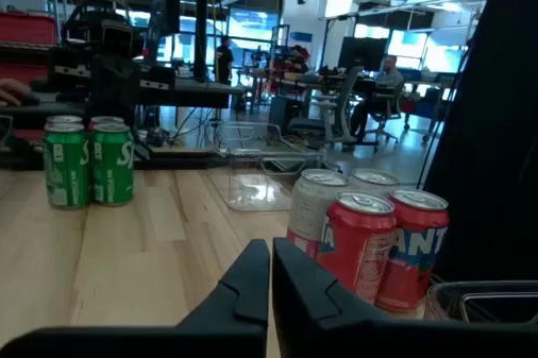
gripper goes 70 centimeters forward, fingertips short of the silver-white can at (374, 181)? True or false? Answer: False.
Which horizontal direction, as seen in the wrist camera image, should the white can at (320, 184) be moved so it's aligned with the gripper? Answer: Left.
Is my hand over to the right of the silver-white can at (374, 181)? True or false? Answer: False.
